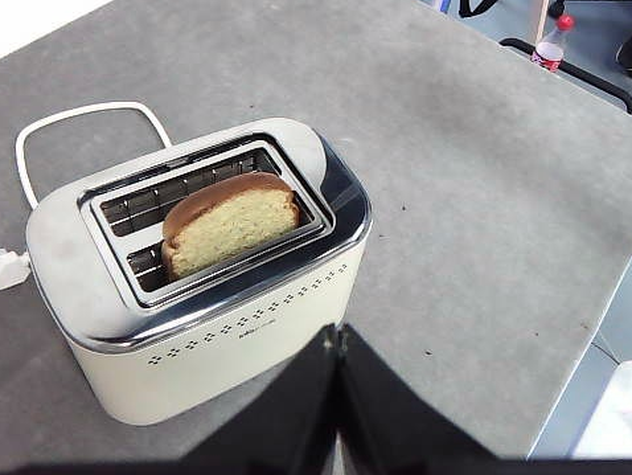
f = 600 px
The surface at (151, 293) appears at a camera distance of 41.4 cm.
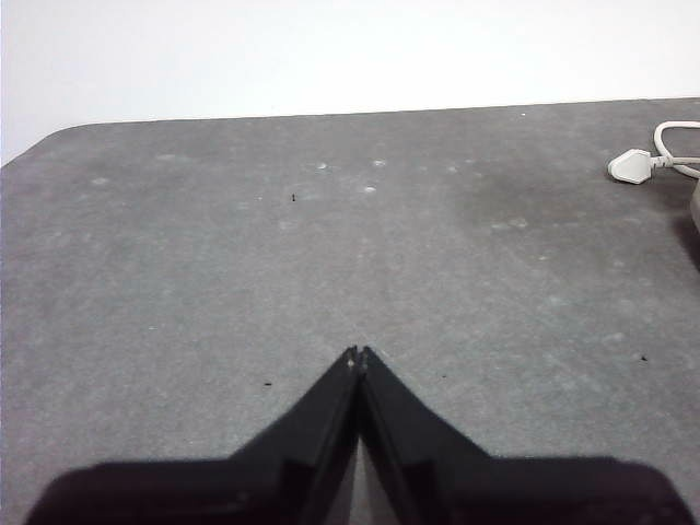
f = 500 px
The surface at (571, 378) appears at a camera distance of 27.6 cm.
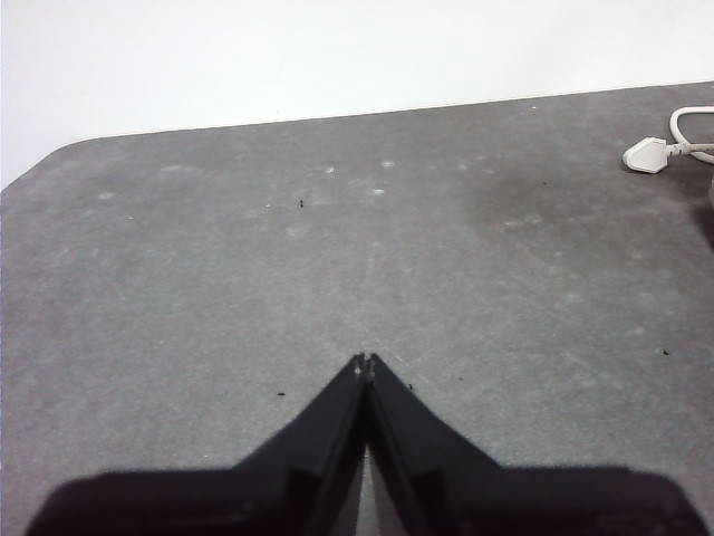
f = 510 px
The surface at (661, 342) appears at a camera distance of 29.3 cm.
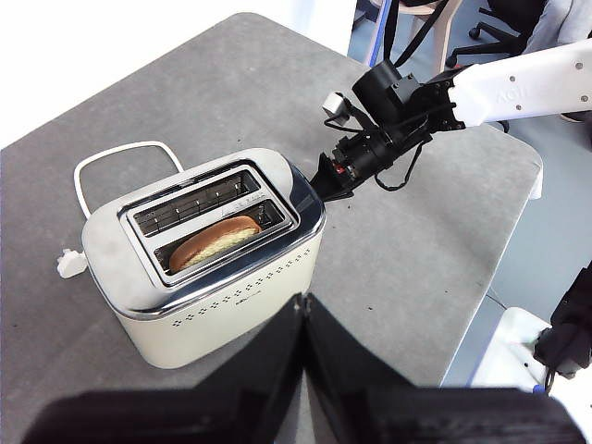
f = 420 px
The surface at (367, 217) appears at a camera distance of 70.5 cm.
